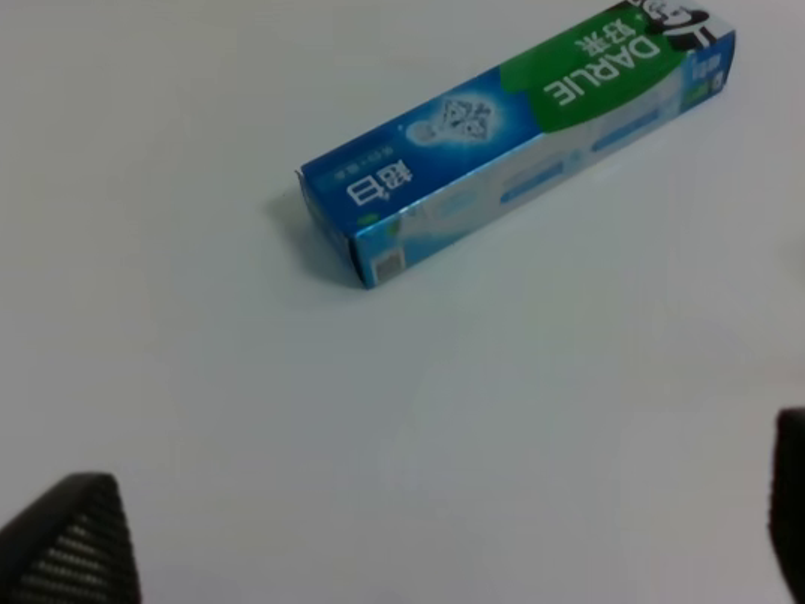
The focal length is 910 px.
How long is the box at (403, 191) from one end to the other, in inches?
About 9.4 in.

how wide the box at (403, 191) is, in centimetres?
About 6.8 cm.

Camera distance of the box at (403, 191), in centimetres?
About 42.5 cm.

